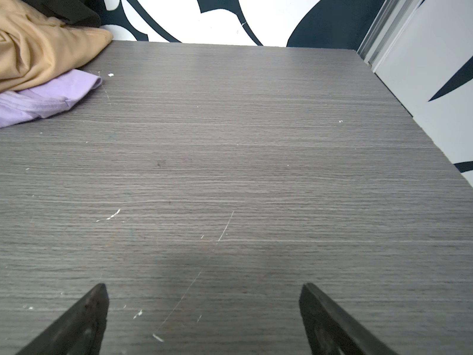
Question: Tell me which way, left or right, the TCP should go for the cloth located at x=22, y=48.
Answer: Going by the photo, left.

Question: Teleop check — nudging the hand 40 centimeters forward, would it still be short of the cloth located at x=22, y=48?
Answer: No

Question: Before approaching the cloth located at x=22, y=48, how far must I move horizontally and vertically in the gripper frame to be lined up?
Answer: Move 21.1 centimeters left and 11.1 centimeters up.

